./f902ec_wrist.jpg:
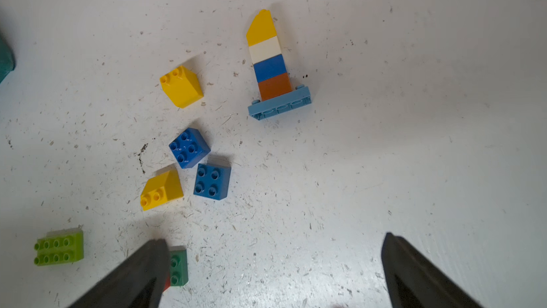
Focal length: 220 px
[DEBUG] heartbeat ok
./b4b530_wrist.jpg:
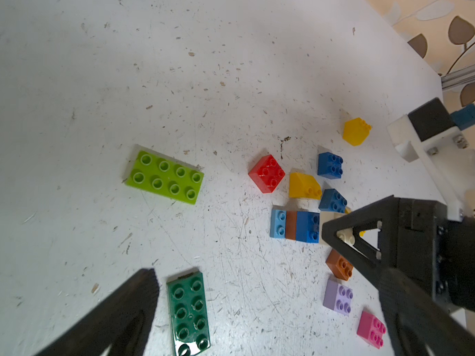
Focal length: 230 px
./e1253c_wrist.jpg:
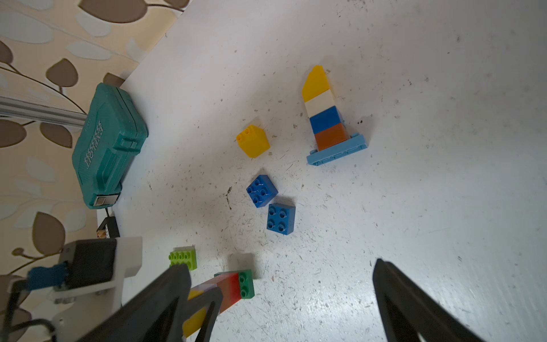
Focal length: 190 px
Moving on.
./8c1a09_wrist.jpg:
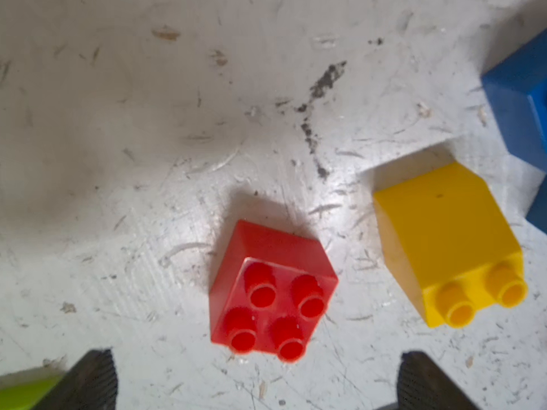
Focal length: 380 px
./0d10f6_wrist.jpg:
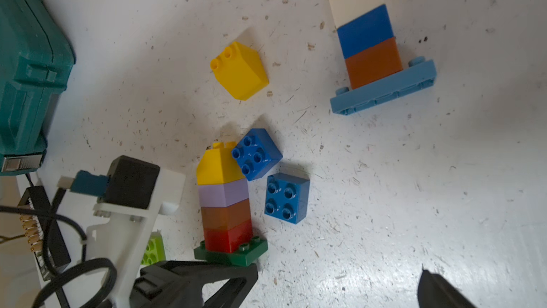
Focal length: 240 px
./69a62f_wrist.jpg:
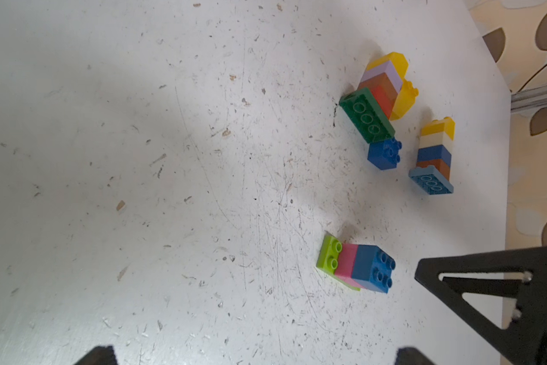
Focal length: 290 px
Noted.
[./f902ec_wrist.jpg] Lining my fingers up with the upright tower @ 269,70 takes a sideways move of 4 millimeters left.
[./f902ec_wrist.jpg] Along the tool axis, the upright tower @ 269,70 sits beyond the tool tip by 166 millimeters.
